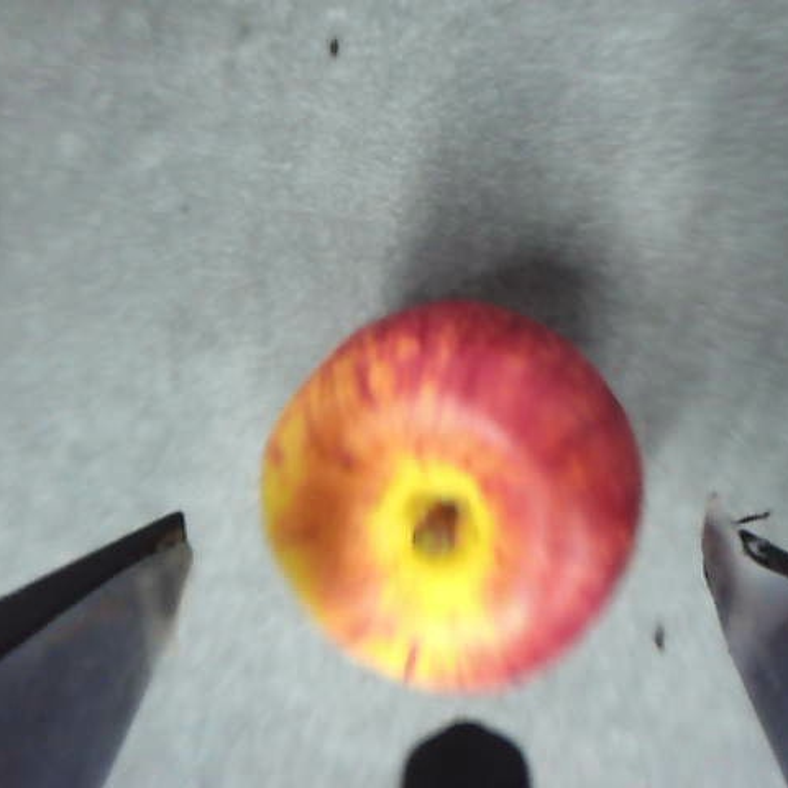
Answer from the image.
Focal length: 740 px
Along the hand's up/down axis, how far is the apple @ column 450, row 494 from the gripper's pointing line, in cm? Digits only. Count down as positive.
-1.0
